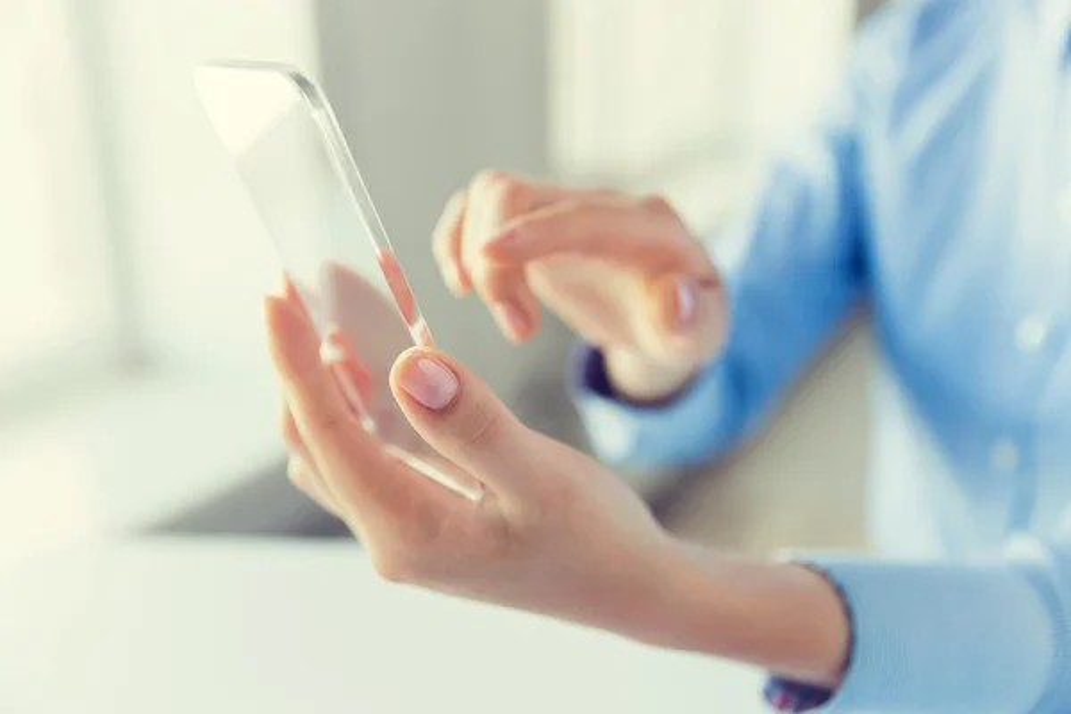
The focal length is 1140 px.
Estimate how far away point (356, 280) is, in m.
0.41
